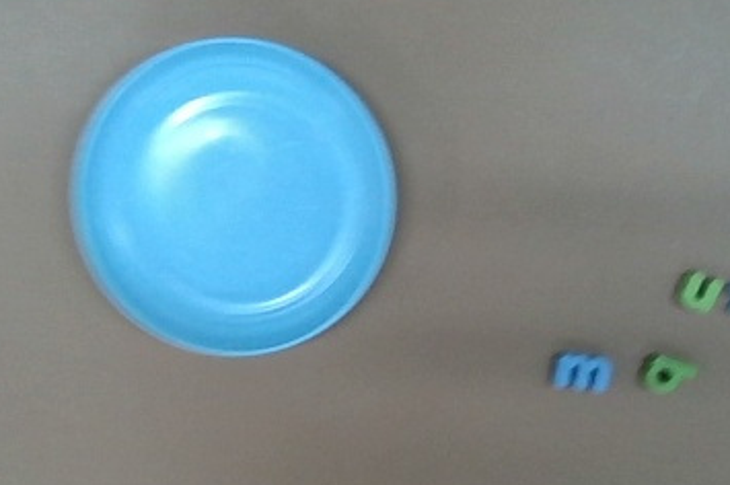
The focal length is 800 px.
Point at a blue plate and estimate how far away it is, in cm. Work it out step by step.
Location: (233, 175)
Edge pixels: (70, 196), (395, 196)
Span in the image = 395 - 70 = 325 px
Physical span ≈ 20.2 cm
Distance = focal length × physical span / span in the image = 800 × 20.2 / 325 = 49.7 cm
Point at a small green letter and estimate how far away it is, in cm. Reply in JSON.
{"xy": [663, 370], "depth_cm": 55.5}
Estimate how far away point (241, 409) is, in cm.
56.1
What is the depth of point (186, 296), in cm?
53.3
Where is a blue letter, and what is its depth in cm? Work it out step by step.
Location: (576, 370)
Edge pixels: (554, 369), (611, 374)
Span in the image = √((611 - 554)² + (374 - 369)²) = 57 px
Physical span ≈ 4.0 cm
Distance = focal length × physical span / span in the image = 800 × 4.0 / 57 = 56.1 cm
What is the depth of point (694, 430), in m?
0.570
